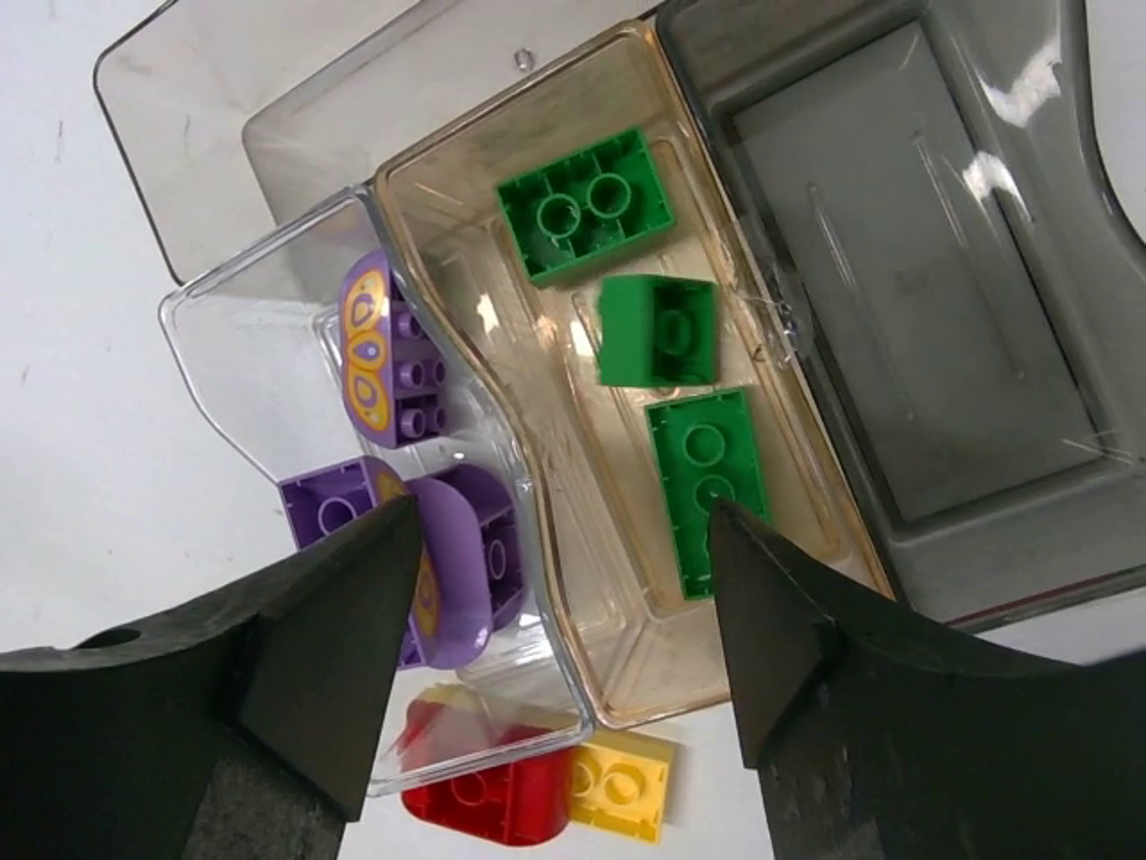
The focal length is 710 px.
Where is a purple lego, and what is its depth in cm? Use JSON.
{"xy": [391, 366], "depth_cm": 22.2}
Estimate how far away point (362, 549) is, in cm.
11.3
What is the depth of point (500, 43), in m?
0.237
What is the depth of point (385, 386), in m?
0.223
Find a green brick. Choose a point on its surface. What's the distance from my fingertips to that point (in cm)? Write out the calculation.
Where the fingertips would meet: at (561, 515), depth ≈ 14.9 cm
Green brick: at (702, 434), depth ≈ 22.0 cm
Ahead = object depth - fingertip depth = 22.0 - 14.9 = 7.1 cm
Right of the fingertips ≈ 4.1 cm
Down from the fingertips ≈ -1.6 cm
Total distance = √(ahead² + right² + down²) = √(7.1² + 4.1² + (-1.6)²) = 8.4 cm
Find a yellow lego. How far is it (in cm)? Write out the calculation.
Pixel: (618, 792)
Edge pixels: (573, 776), (665, 792)
Apparent span = √((665 - 573)² + (792 - 776)²) = 93 px
True span ≈ 3.2 cm
Distance = focal length · true span / apparent span = 710 · 3.2 / 93 = 24.4 cm
